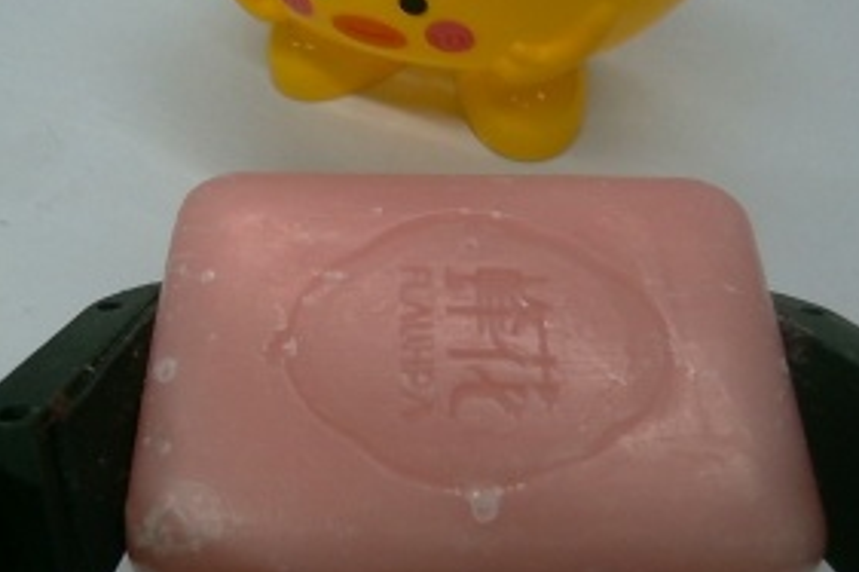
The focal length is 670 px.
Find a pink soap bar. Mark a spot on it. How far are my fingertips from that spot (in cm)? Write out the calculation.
Where the fingertips would meet: at (445, 335), depth ≈ 11.2 cm
Pink soap bar: at (469, 402), depth ≈ 7.2 cm
Ahead = object depth - fingertip depth = 7.2 - 11.2 = -4.0 cm
Right of the fingertips ≈ -0.1 cm
Down from the fingertips ≈ 0.5 cm
Straight-line distance = √(ahead² + right² + down²) = √((-4.0)² + (-0.1)² + 0.5²) = 4.0 cm
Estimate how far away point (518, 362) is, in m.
0.073
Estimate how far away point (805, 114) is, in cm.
17.0
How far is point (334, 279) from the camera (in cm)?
7.8
